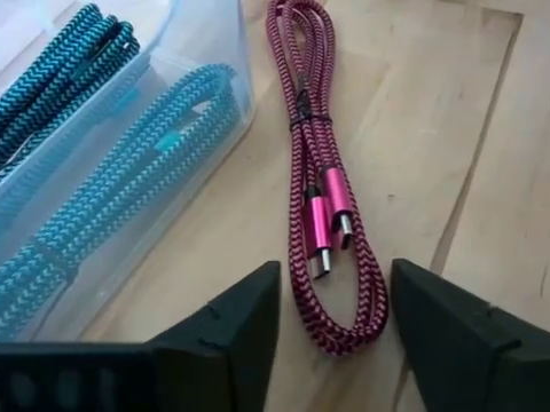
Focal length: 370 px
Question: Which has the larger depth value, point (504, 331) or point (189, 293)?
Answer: Point (189, 293) is further away.

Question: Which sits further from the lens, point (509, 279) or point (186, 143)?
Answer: That's point (186, 143).

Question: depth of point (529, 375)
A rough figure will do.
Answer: Estimated at 2 inches.

